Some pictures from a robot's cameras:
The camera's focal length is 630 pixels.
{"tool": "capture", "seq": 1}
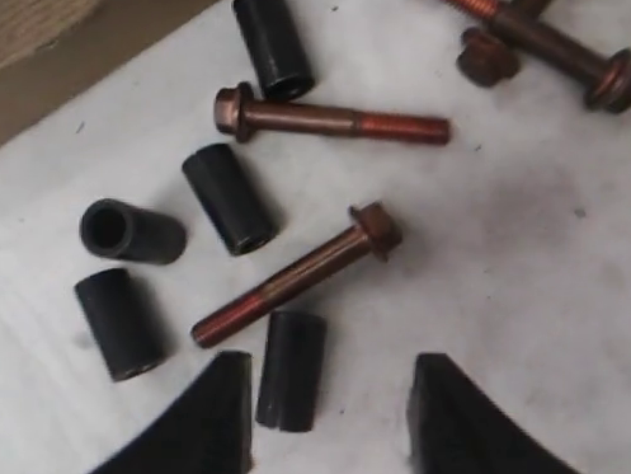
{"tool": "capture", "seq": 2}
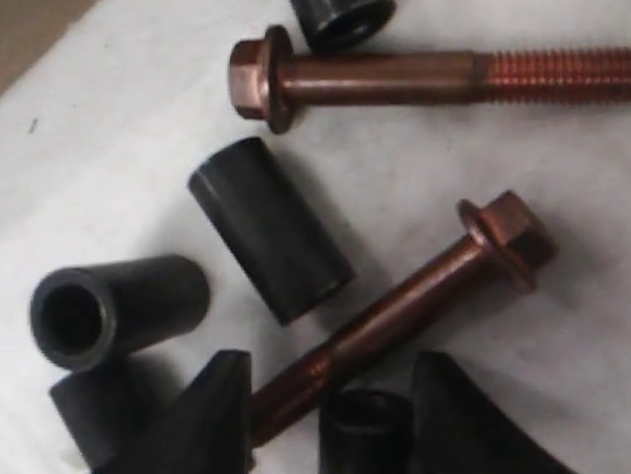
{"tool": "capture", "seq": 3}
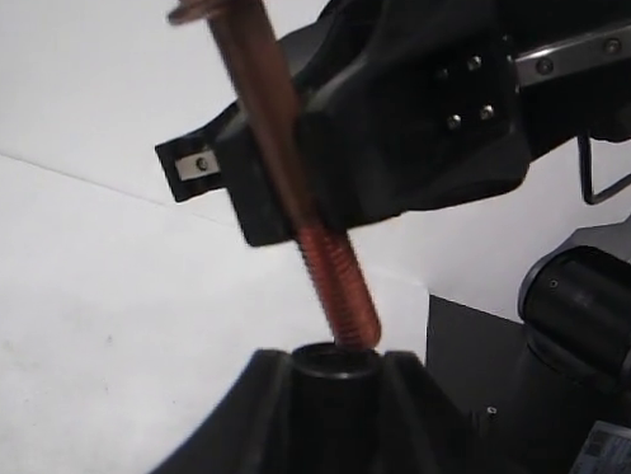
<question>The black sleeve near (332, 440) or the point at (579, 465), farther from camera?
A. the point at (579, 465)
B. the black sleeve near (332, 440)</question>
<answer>A</answer>
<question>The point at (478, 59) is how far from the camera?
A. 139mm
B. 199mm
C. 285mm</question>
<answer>A</answer>
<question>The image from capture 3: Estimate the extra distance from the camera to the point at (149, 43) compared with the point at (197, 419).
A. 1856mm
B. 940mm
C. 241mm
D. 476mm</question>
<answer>C</answer>
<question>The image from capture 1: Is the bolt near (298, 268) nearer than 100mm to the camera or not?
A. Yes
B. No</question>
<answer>B</answer>
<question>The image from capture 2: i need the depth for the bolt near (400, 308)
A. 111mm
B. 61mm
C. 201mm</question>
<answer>A</answer>
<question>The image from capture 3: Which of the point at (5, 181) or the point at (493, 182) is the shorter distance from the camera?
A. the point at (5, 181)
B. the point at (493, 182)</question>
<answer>B</answer>
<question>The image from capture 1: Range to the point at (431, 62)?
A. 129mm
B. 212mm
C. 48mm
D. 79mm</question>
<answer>B</answer>
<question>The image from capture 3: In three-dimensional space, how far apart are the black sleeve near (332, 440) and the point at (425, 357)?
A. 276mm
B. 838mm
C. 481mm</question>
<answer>C</answer>
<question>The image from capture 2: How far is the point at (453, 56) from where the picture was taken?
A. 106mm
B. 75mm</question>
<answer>A</answer>
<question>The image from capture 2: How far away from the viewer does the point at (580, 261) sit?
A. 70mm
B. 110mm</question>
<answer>B</answer>
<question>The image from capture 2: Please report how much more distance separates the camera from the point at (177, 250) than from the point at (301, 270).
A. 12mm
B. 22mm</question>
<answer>B</answer>
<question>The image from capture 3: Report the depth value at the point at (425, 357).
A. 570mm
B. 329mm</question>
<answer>A</answer>
